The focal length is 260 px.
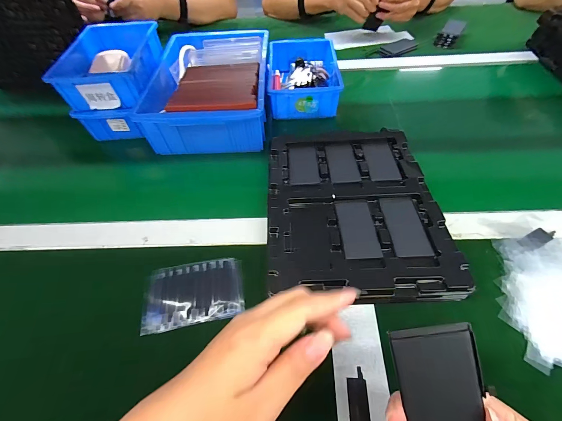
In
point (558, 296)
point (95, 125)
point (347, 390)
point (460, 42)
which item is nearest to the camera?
point (347, 390)

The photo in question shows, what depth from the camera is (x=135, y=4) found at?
64.5 centimetres

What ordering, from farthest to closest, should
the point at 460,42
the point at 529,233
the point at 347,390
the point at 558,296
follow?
the point at 460,42, the point at 529,233, the point at 558,296, the point at 347,390

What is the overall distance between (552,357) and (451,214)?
0.586 feet

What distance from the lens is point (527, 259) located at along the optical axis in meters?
0.315

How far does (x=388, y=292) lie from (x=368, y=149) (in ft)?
0.755

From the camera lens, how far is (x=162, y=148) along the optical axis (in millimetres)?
446

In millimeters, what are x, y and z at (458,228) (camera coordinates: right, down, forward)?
(236, 24, 348)

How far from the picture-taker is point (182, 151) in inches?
17.89

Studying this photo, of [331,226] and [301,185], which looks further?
[301,185]

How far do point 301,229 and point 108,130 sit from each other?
1.326ft

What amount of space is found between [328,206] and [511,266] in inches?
8.92

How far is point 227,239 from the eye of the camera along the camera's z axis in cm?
35.7

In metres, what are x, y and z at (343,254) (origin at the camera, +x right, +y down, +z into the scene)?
(0.073, 0.052, 0.308)

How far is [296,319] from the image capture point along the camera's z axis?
16.1 cm

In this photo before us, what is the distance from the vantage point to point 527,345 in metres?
0.268

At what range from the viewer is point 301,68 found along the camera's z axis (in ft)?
1.775

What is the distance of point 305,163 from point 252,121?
107 millimetres

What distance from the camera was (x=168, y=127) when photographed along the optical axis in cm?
42.3

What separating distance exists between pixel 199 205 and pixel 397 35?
35.58 inches

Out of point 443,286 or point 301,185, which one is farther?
point 301,185

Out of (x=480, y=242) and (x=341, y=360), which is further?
(x=480, y=242)

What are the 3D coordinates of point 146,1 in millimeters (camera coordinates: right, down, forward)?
(-336, -523, 654)
